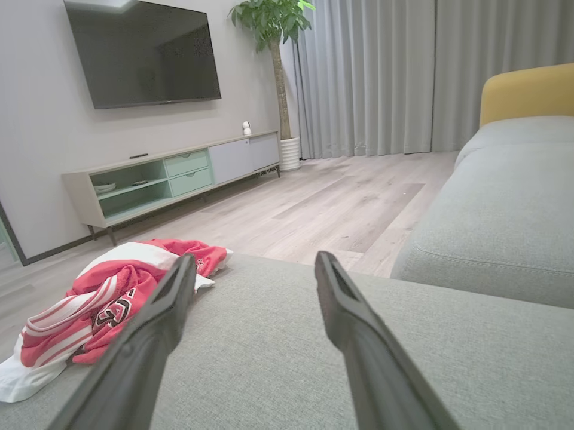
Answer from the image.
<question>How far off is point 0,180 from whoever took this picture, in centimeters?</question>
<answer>156.2 centimeters</answer>
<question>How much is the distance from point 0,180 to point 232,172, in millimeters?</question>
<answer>1649 millimeters</answer>
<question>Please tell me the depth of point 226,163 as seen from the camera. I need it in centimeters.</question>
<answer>260.7 centimeters</answer>
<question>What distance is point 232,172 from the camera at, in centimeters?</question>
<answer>266.9 centimeters</answer>
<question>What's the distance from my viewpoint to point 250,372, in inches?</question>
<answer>10.6 inches</answer>
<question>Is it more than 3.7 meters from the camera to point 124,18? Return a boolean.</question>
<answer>false</answer>
